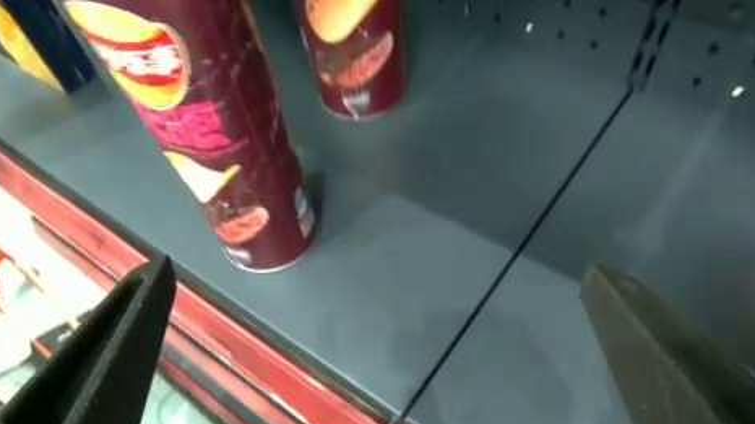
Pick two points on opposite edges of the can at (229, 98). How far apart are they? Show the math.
Physical size: about 6.1 cm
Edges: (160, 144), (268, 73)
Size in the image = sqrt((268 - 160)^2 + (144 - 73)^2) = 129 px
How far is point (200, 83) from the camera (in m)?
0.218
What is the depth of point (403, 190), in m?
0.361
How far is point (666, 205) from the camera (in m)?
0.329
